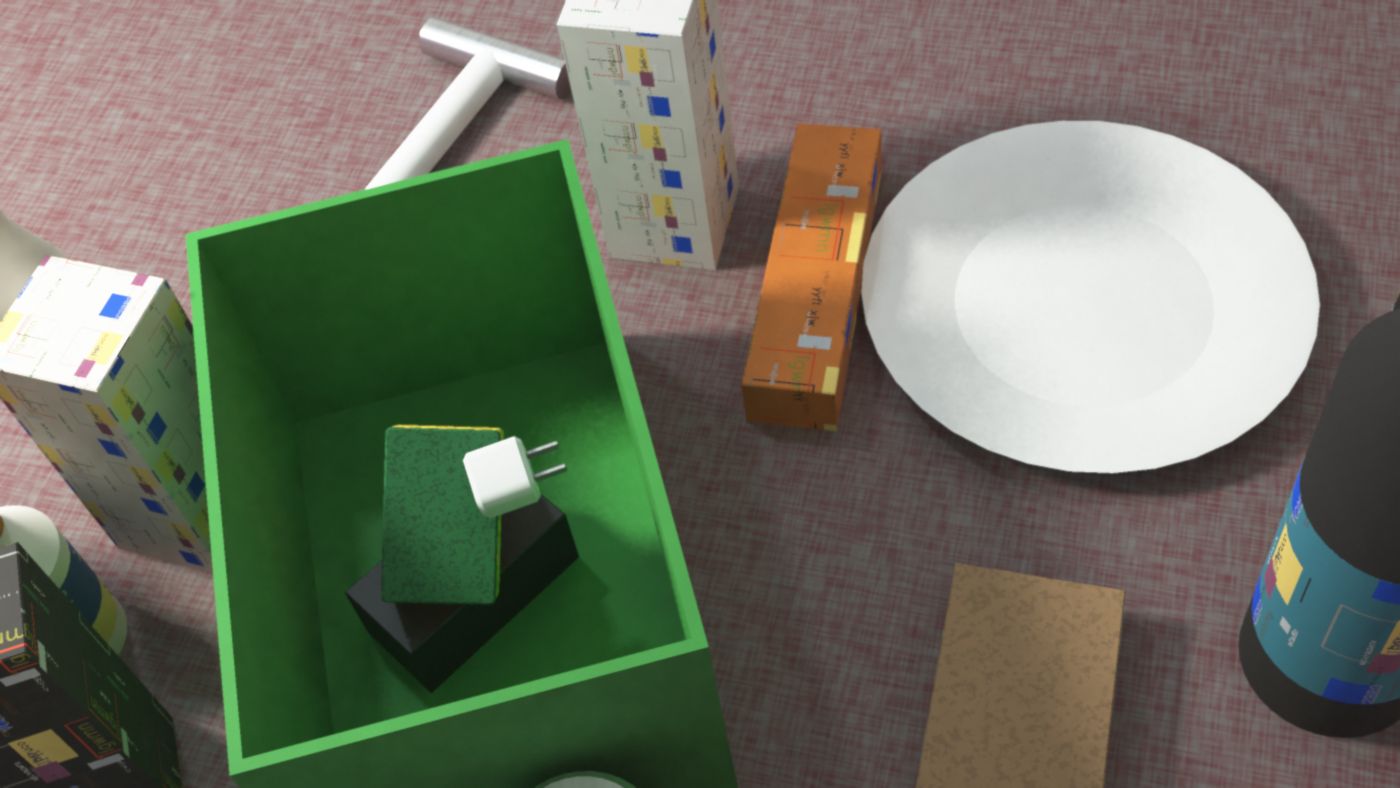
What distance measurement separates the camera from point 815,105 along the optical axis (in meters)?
1.080

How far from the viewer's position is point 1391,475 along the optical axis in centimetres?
62.8

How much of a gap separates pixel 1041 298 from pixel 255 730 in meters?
0.512

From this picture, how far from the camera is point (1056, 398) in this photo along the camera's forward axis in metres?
0.927

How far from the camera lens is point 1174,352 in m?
0.936

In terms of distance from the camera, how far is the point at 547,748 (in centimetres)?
71.6

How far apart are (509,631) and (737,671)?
0.408 feet

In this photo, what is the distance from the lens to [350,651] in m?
0.880

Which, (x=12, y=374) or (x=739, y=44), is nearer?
(x=12, y=374)

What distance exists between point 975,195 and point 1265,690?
350 millimetres

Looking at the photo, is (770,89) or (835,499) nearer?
(835,499)

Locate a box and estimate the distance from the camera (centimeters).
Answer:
[654, 125], 91.2 centimeters

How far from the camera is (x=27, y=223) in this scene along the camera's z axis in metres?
1.088

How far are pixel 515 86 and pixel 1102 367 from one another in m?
0.442

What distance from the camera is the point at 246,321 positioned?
89.1 centimetres

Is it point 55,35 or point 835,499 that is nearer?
point 835,499

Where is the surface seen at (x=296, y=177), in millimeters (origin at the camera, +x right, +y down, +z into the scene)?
(-267, -143, 1088)

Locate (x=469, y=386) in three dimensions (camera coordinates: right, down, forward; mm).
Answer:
(-136, -4, 973)
